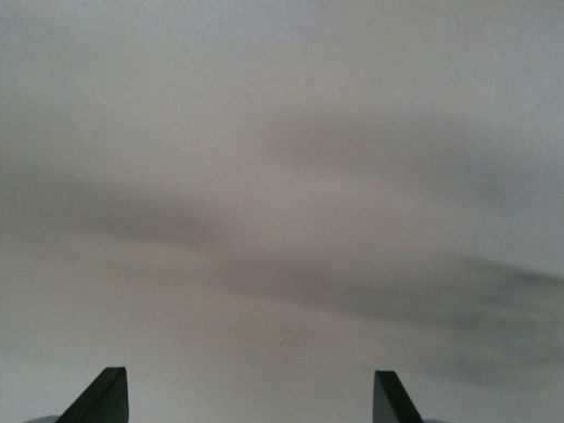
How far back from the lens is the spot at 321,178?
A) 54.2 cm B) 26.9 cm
B)
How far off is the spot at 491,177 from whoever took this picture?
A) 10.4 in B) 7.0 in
A)
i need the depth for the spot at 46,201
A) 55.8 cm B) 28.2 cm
B)
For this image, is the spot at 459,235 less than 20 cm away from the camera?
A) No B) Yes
A)
